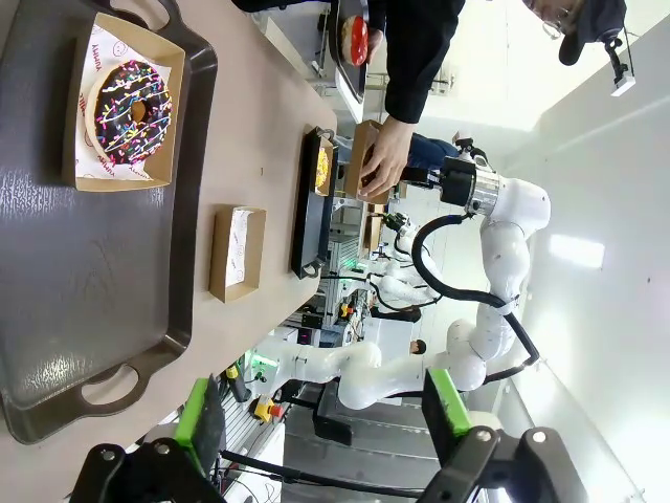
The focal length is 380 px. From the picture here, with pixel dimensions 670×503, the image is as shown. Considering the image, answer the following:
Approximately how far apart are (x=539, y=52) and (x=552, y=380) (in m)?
3.914

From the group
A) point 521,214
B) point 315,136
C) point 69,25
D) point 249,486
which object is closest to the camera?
point 69,25

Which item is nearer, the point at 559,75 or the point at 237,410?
the point at 237,410

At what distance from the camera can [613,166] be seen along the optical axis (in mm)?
2212

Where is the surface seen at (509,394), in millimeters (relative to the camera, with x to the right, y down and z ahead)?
(2011, 1503, 3716)

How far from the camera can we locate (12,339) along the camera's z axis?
22.3 cm

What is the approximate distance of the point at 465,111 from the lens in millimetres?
4350

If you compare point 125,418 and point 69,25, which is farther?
point 125,418

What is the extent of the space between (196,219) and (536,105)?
4.904 metres

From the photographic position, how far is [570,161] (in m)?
3.044

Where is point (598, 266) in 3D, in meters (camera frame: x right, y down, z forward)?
(2.030, 0.056, 2.357)

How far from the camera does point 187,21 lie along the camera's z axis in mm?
377

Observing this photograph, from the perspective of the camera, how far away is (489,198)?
67.2cm

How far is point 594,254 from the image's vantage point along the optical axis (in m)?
2.456

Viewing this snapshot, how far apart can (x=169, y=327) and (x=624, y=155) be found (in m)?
2.938

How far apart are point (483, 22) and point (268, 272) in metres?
4.942

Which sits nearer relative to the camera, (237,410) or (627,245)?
(237,410)

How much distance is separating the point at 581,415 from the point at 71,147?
3001 millimetres

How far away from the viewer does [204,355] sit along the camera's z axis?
57.1cm

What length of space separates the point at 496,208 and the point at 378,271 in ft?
7.616

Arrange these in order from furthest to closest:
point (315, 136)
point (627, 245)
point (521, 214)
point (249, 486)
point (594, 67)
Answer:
1. point (594, 67)
2. point (627, 245)
3. point (249, 486)
4. point (315, 136)
5. point (521, 214)

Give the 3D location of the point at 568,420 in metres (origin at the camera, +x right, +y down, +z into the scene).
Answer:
(1.818, 1.219, 2.286)

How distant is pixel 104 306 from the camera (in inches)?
13.18
